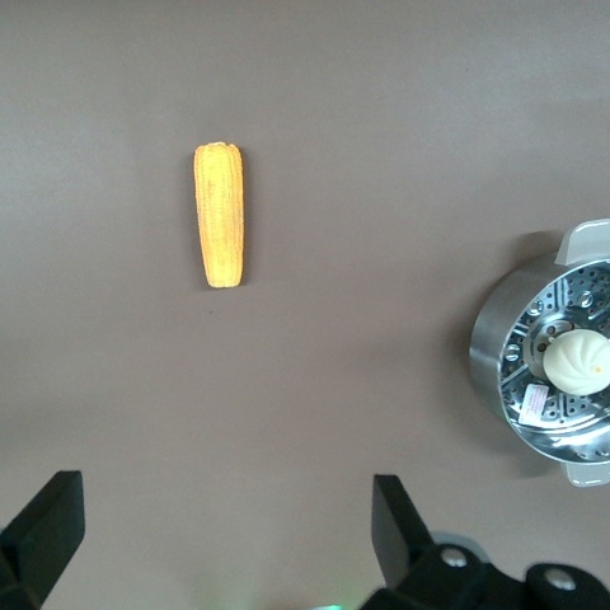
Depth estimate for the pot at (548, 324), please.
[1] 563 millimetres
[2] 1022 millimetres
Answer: [1] 563 millimetres
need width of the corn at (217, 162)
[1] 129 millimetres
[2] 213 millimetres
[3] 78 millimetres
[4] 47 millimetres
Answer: [4] 47 millimetres
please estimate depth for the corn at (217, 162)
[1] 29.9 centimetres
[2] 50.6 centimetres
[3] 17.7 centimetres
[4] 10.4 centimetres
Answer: [2] 50.6 centimetres
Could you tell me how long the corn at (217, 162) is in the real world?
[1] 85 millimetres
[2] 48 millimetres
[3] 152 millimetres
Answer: [3] 152 millimetres
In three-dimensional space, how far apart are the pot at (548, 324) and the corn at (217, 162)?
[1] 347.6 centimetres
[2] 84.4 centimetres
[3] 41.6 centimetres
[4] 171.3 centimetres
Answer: [3] 41.6 centimetres
